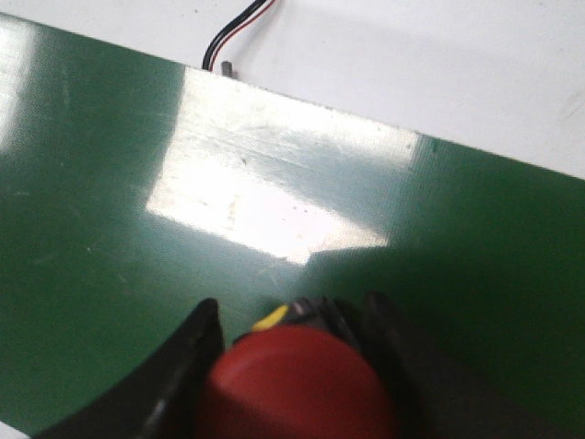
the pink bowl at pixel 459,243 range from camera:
No pink bowl in this image.
the surface at 429,279 → the white table at pixel 440,62 length:
134 mm.
